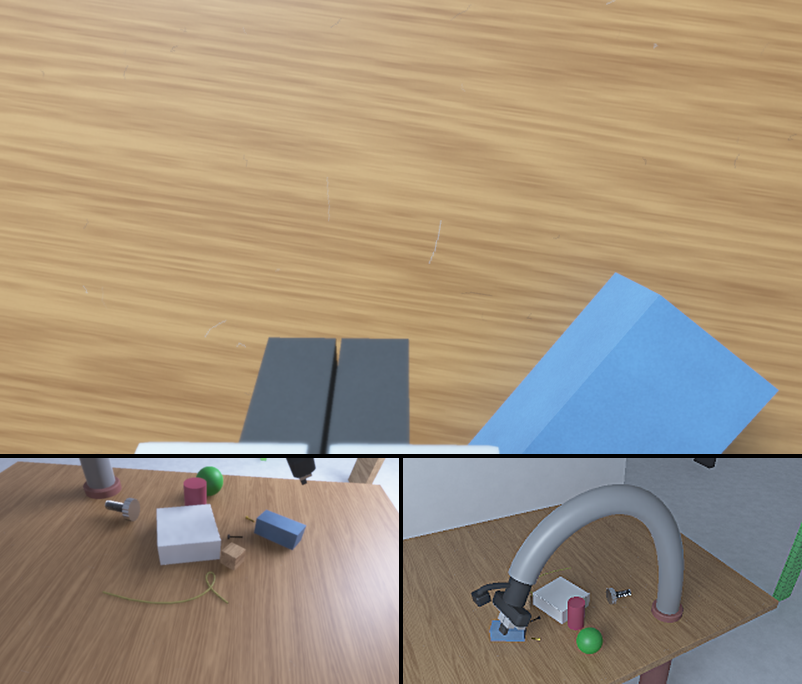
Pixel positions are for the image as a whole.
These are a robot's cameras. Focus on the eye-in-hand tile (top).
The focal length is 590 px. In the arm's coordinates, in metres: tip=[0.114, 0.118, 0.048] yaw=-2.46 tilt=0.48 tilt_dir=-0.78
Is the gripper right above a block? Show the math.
Block: at (629, 384)
Where the gripper would land: (383, 273)
Offset right in the image ≈ 0.064 m
Offset up in the image ≈ -0.021 m
Image right, in the arm's axes = (cos(yaw), sin(yaw)) = (cos(-2.46), sin(-2.46)) = (-0.777, -0.630)
Image up, in the arm's axes = (-sin(yaw), cos(yaw)) = (0.630, -0.777)
Move = offset right × image right + offset up × image up = 0.064 × (-0.777, -0.630) + (-0.021) × (0.630, -0.777) = (-0.063, -0.024) m
New position = tip + move = (0.114, 0.118) + (-0.063, -0.024) = (0.051, 0.094) m
Length of the move = √((-0.063)² + (-0.024)²) = 0.067 m
Lined up (within 0.02 m)? 0.067 ≥ 0.02, so no
